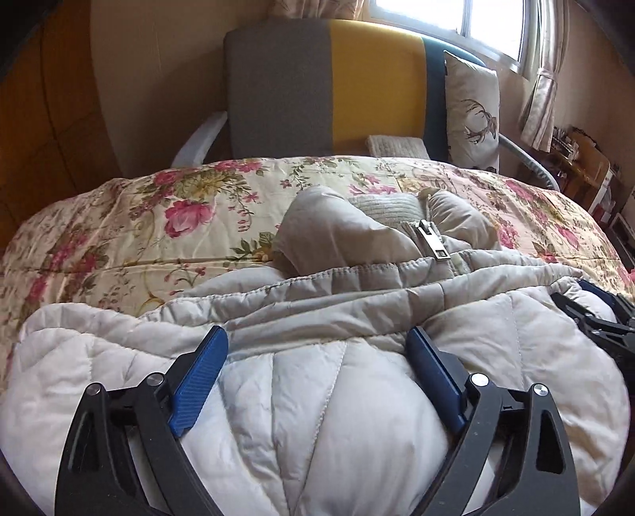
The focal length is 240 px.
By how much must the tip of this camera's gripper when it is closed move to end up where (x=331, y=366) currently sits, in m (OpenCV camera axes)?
(0.006, 0.009, -0.031)

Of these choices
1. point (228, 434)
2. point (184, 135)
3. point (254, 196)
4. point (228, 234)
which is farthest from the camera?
point (184, 135)

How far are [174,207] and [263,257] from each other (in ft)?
0.482

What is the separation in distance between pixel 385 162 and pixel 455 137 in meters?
0.707

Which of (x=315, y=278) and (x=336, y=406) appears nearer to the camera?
(x=336, y=406)

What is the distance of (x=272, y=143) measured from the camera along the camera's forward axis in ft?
2.705

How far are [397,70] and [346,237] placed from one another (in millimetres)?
947

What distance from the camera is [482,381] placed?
0.062 meters

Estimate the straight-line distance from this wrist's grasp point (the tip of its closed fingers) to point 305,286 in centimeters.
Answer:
2.5

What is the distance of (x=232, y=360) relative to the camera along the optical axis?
4.29 inches

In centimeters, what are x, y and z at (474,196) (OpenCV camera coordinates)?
(23.5, -10.4, 30.5)

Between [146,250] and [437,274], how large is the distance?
0.257 meters

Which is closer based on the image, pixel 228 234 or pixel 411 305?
pixel 411 305

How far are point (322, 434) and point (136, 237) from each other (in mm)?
269

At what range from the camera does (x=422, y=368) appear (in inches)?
3.52

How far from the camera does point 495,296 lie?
11.8 centimetres

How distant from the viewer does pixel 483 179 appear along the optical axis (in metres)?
0.332

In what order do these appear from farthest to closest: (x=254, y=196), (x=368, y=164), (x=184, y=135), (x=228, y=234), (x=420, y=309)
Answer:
(x=184, y=135) → (x=368, y=164) → (x=254, y=196) → (x=228, y=234) → (x=420, y=309)

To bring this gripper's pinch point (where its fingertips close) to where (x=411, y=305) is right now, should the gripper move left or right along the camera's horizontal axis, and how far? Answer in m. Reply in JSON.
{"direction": "right", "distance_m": 0.048}

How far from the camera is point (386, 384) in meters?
0.086

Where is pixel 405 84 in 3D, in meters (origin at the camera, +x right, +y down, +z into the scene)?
(0.335, -0.699, 0.712)

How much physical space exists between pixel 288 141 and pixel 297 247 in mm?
813

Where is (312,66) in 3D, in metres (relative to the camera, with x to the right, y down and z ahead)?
(-0.018, -0.704, 0.660)

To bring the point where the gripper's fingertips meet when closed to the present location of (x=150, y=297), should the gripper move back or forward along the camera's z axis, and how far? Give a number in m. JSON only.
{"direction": "forward", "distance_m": 0.041}

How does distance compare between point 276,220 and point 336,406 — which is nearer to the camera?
point 336,406

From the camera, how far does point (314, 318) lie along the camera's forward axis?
4.64 inches

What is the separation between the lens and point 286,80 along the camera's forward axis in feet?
2.242
